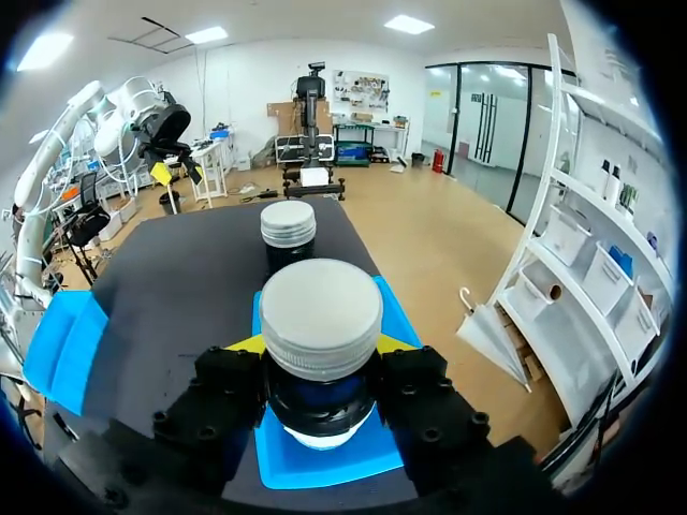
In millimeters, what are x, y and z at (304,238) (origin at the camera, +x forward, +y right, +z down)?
(163, -19, -9)

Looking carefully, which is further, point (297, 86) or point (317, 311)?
point (297, 86)

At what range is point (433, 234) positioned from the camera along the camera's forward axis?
198.4cm

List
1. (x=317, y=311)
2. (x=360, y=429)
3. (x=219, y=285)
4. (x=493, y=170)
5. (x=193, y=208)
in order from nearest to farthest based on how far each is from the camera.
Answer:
1. (x=317, y=311)
2. (x=360, y=429)
3. (x=219, y=285)
4. (x=193, y=208)
5. (x=493, y=170)

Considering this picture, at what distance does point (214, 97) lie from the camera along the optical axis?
2953 mm

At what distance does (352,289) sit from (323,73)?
443.8 cm

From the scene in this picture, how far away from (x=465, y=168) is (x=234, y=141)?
13.419ft

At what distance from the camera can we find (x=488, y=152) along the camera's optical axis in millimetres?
2632

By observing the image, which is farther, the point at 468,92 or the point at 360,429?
the point at 468,92

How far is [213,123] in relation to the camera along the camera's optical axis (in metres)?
3.234

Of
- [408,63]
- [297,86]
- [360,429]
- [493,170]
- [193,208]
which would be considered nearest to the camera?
[360,429]

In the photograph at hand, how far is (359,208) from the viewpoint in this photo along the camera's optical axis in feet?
7.773

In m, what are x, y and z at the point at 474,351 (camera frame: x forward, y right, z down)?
(0.998, 0.808, 0.565)

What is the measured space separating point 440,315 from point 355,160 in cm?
315.5

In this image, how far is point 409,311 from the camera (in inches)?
50.67

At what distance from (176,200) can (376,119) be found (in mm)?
3713

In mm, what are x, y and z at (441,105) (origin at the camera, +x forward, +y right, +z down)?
(3267, 2087, -2750)

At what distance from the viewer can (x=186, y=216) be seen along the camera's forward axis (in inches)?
23.44

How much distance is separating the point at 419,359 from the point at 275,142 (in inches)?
148.09

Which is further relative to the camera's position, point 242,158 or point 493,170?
point 242,158

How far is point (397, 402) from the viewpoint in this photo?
0.202 feet

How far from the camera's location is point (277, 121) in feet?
11.472

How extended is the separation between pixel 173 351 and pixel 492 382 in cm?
133.5
